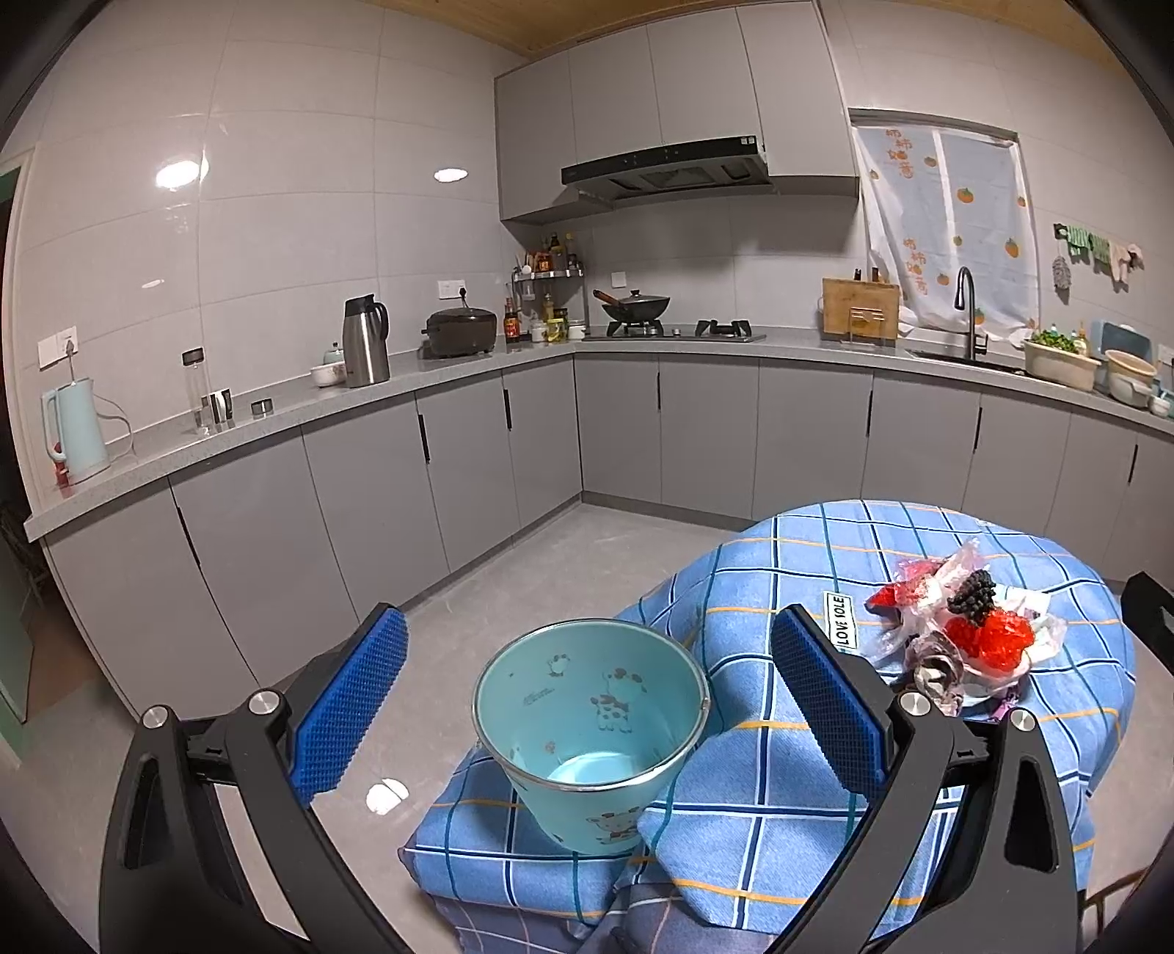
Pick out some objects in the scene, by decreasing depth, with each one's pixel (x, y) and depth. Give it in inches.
1. black wok: [637, 308], 75.1 in
2. black rice cooker: [464, 330], 66.5 in
3. black range hood: [734, 161], 55.9 in
4. silver thermos jug: [365, 326], 44.3 in
5. light blue bucket: [589, 721], 20.6 in
6. red plastic bag: [912, 588], 13.6 in

